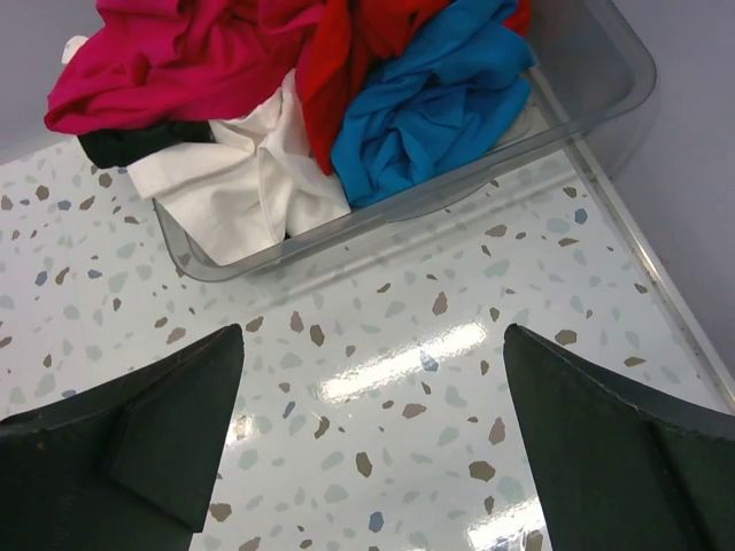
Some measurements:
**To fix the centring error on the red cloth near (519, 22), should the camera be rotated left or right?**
Right.

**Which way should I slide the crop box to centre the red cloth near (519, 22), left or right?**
Right.

